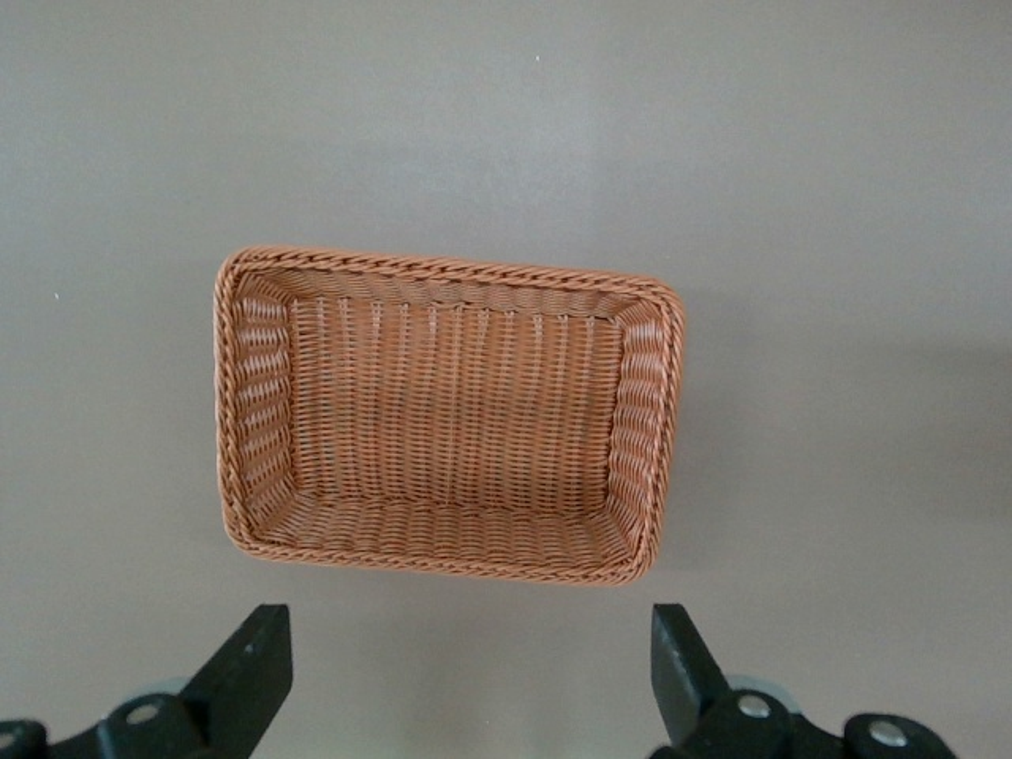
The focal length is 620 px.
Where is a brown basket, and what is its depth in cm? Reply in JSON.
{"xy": [430, 415], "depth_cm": 51.3}
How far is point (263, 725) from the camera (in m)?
0.135
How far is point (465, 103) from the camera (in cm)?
47.0
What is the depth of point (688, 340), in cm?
50.6
